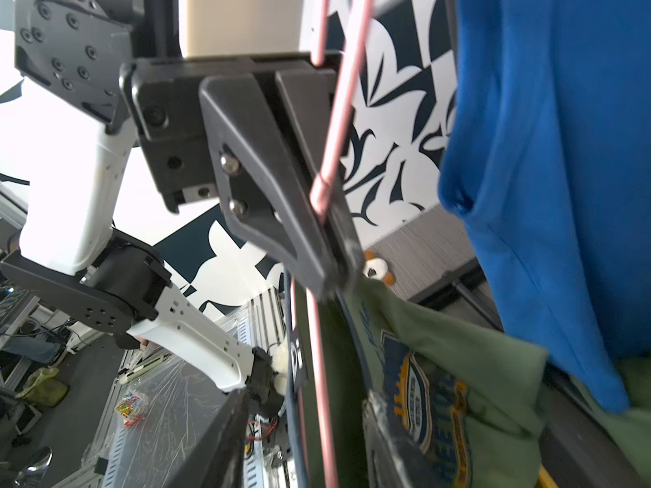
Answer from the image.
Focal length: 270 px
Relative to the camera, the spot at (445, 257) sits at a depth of 61.5 cm.
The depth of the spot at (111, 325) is 30.9 cm.
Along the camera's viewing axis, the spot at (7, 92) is 43.4 cm out.
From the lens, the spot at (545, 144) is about 17.7 cm away.
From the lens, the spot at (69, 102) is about 17.8 cm away.
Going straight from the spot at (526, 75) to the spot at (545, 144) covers 4.4 cm.
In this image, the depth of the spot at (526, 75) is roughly 15.6 cm.
